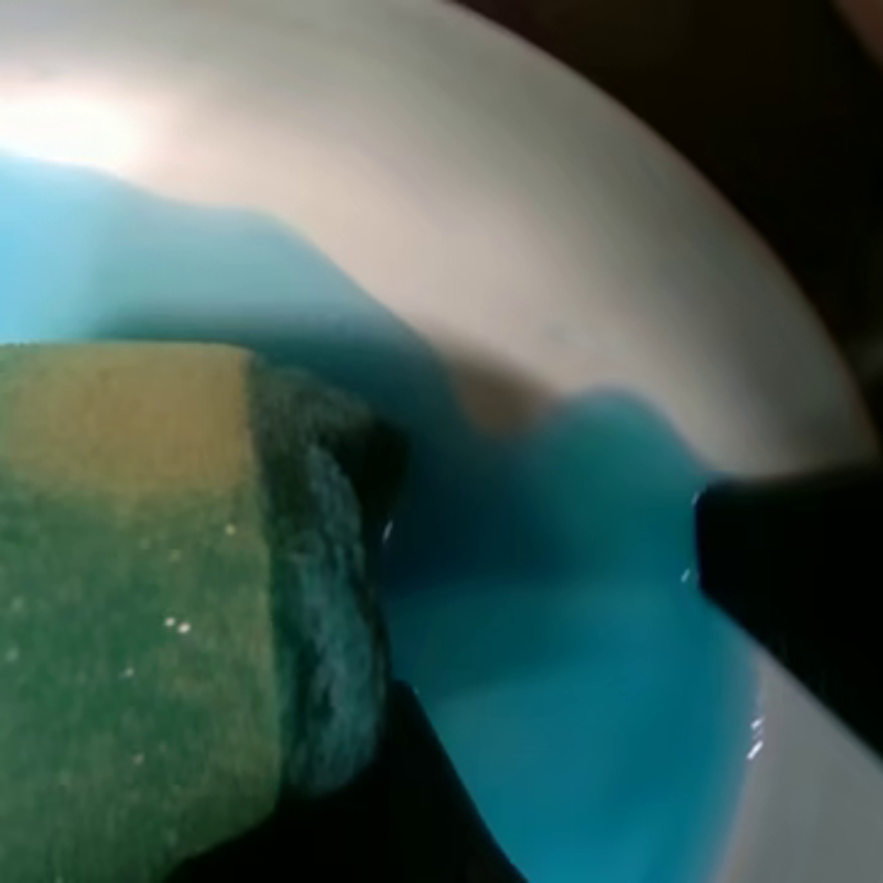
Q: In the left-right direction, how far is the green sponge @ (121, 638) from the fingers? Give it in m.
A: Probably 0.017 m left.
